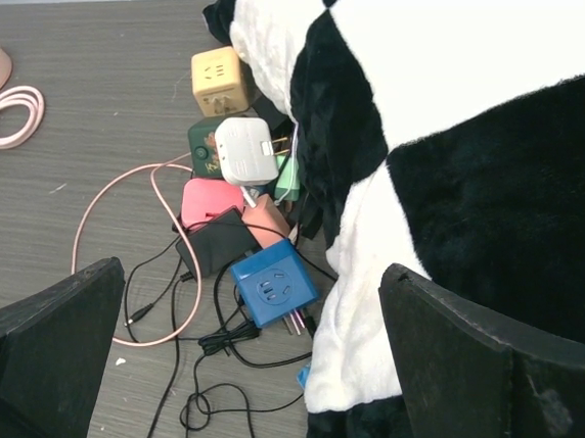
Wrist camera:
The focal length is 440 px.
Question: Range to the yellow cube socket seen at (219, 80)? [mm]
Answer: Roughly 498 mm

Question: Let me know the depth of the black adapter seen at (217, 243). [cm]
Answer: Roughly 43.0 cm

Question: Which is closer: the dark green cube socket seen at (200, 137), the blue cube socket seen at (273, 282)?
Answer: The blue cube socket

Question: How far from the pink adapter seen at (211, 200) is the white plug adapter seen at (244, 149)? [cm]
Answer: Roughly 7.5 cm

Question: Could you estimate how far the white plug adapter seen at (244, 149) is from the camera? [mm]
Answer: Roughly 423 mm

